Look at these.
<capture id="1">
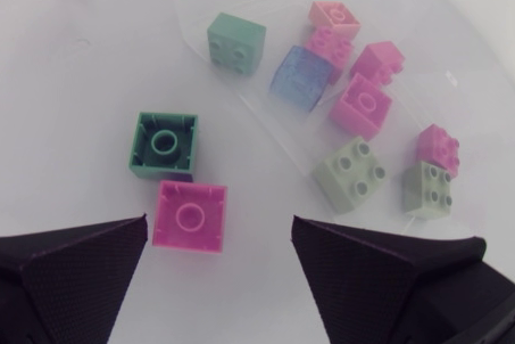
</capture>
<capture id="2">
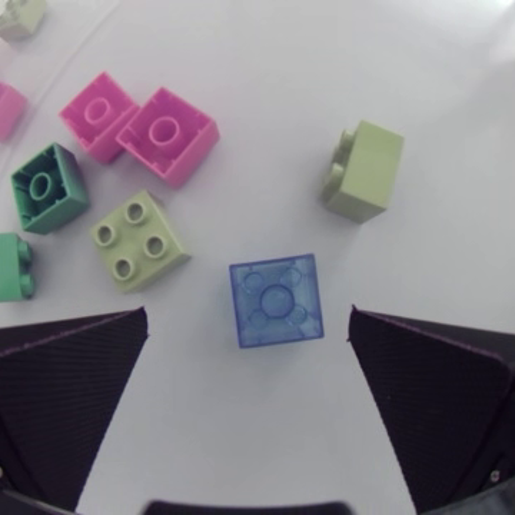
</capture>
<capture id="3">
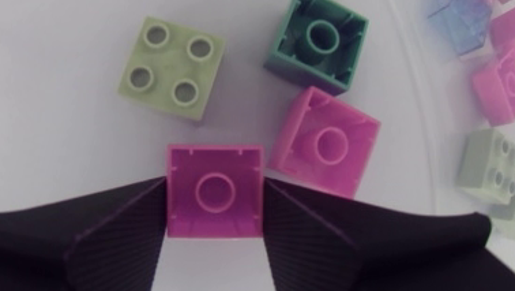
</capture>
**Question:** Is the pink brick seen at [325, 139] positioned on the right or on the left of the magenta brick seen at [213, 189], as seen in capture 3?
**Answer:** right

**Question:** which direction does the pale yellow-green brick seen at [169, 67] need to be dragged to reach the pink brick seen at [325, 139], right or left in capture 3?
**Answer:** right

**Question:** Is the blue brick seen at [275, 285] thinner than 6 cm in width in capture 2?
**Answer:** yes

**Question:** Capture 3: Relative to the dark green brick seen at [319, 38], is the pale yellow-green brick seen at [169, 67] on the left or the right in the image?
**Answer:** left

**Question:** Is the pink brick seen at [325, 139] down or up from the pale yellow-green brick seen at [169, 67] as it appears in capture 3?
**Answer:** down

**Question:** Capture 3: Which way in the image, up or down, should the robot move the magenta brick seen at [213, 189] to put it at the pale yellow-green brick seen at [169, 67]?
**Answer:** up

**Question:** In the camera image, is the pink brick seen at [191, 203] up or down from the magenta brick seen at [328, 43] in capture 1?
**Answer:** down

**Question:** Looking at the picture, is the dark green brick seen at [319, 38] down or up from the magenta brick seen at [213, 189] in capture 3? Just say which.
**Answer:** up

